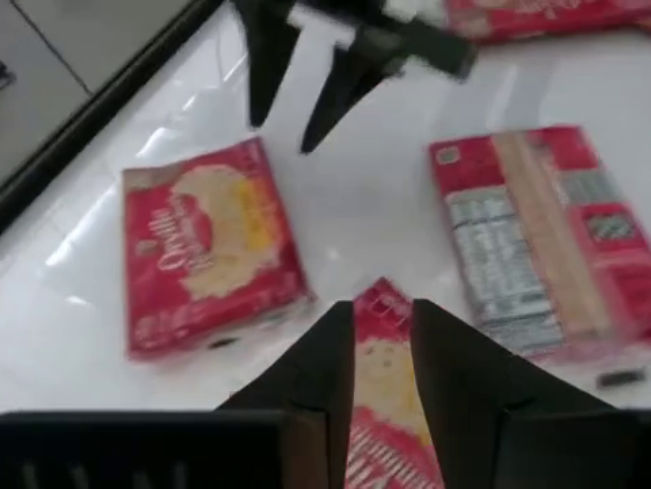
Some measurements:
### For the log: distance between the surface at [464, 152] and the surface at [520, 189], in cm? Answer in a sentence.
A string stretched from the surface at [464, 152] to the surface at [520, 189] would measure 4.6 cm.

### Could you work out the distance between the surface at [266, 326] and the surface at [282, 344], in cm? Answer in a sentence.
The segment joining the surface at [266, 326] and the surface at [282, 344] has a length of 1.5 cm.

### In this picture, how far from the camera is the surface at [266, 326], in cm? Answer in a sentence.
From the lens, the surface at [266, 326] is about 25.8 cm away.

